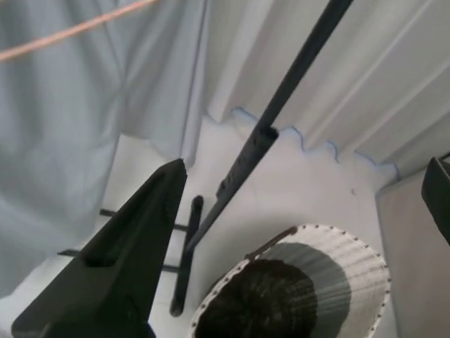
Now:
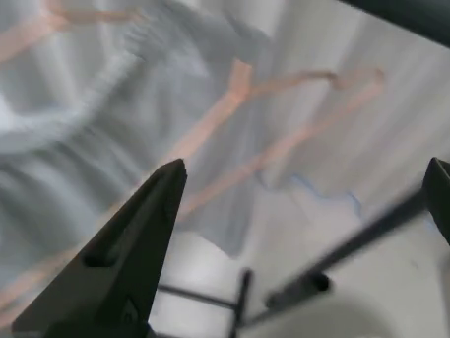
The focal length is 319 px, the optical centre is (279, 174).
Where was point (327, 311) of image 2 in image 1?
[275, 231]
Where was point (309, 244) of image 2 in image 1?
[256, 173]
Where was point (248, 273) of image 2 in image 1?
[200, 200]
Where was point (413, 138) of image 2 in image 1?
[348, 62]
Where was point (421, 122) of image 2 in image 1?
[355, 45]
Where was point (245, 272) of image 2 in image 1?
[197, 199]
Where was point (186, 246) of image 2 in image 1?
[133, 176]
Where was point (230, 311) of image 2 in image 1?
[183, 233]
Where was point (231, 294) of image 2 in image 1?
[185, 218]
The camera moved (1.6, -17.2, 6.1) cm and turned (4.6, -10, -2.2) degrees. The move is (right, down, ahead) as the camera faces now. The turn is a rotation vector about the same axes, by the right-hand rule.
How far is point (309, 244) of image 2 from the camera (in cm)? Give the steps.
Match in image 1: (256, 173)
Lens distortion: small
Without the rotation = (256, 173) rotated by (-4.6, 10, 2.2) degrees = (311, 199)
Parallax in y = 199 - 244 = -45 px
Pixels from centre = 199 - 174 = 25 px
Depth = (focal length * move down - pixels from centre * move ahead) / parallax = (319 * (-17.2) - 25 * 6.1) / (-45) = (-5486.8 - 152.5) / (-45) = -5639.3 / (-45) = 125.3 cm
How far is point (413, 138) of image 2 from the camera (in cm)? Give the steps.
Match in image 1: (348, 62)
Lens distortion: small
Without the rotation = (348, 62) rotated by (-4.6, 10, 2.2) degrees = (411, 89)
Parallax in y = 89 - 138 = -49 px
Pixels from centre = 89 - 174 = -85 px
Depth = (focal length * move down - pixels from centre * move ahead) / parallax = (319 * (-17.2) - (-85) * 6.1) / (-49) = (-5486.8 - (-518.5)) / (-49) = -4968.3 / (-49) = 101.4 cm
